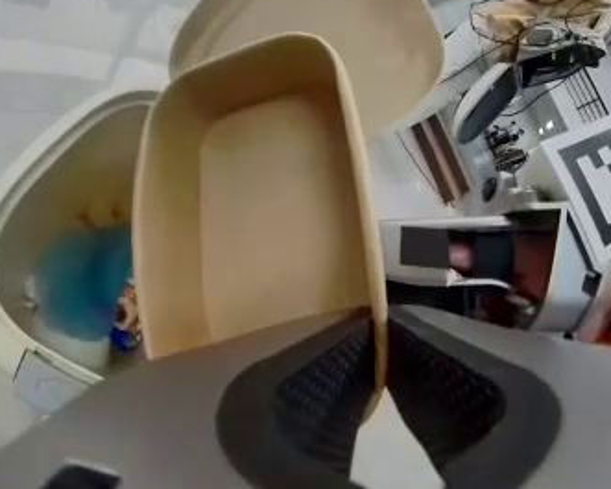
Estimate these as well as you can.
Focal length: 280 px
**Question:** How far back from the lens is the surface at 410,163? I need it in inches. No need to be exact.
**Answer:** approx. 75in

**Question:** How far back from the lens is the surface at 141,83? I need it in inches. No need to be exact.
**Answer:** approx. 22in

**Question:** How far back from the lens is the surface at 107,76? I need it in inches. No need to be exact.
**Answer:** approx. 20in

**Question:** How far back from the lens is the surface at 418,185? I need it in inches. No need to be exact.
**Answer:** approx. 73in

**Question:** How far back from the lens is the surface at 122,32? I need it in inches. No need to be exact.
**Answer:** approx. 21in

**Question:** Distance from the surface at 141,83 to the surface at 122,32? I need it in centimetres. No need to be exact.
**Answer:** approx. 16cm

